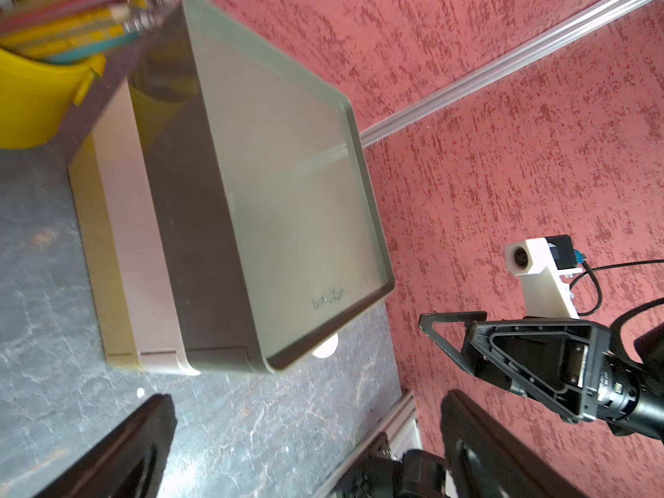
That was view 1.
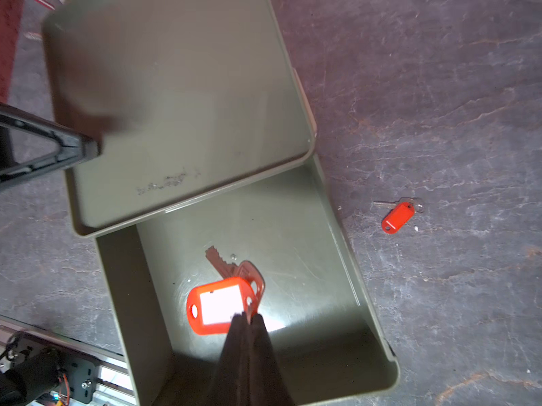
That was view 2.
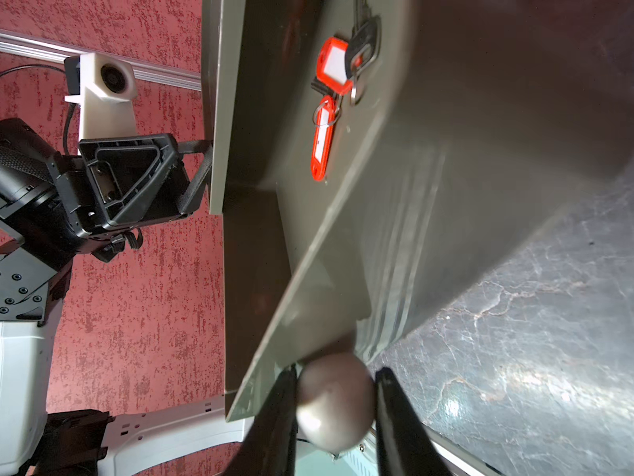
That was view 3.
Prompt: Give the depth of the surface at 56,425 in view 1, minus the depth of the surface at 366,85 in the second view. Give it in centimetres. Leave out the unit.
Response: -15.3

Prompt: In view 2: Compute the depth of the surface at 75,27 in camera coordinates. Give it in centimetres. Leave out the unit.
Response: 18.8

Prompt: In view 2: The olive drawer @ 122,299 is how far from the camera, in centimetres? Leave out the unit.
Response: 18.7

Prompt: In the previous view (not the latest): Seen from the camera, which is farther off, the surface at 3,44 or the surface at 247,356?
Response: surface at 3,44

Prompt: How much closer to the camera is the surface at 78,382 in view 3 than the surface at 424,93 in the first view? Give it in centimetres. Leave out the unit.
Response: 17.6

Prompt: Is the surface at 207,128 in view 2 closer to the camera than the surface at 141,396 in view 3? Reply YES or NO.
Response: YES

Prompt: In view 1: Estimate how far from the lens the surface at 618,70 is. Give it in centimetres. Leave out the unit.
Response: 64.1

